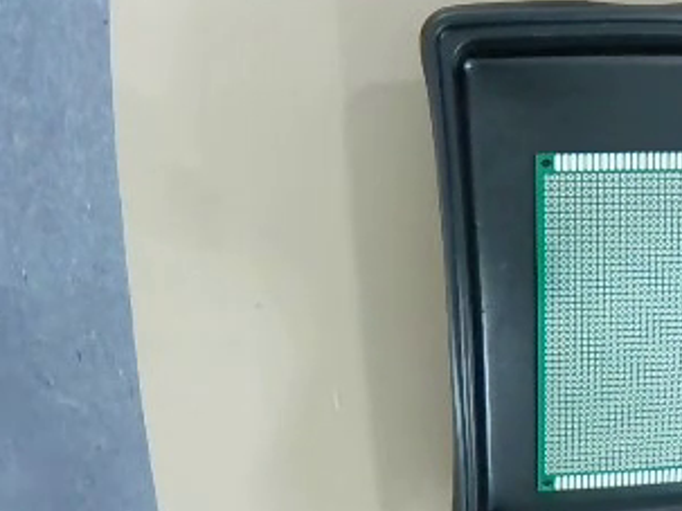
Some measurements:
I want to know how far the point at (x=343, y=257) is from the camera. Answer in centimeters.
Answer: Close to 26.7 cm.
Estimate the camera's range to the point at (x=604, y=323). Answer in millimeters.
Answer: About 261 mm from the camera.
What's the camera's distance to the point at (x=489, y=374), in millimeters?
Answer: Estimated at 268 mm.
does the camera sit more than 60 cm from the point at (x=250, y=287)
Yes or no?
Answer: No.
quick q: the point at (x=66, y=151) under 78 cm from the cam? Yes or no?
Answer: No.
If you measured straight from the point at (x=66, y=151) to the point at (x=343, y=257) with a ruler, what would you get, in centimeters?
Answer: Close to 103.3 cm.
